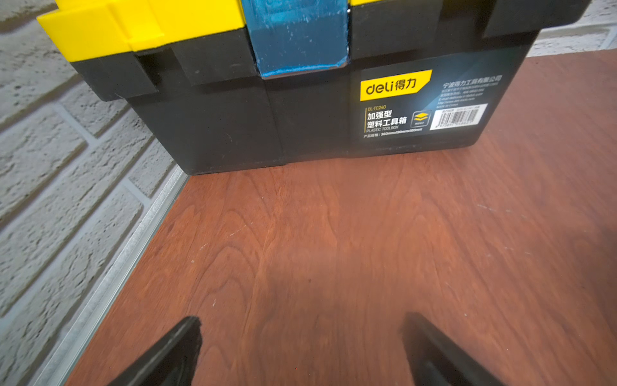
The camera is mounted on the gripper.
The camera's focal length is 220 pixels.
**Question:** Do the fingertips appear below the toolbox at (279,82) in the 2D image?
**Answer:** Yes.

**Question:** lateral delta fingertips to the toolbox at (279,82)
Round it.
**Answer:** It comes to 2 cm to the left.

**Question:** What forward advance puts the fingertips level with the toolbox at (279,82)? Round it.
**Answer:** Looks like 13 cm.

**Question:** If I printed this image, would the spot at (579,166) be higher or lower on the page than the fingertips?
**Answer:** In the image, the spot at (579,166) appears higher than the fingertips.

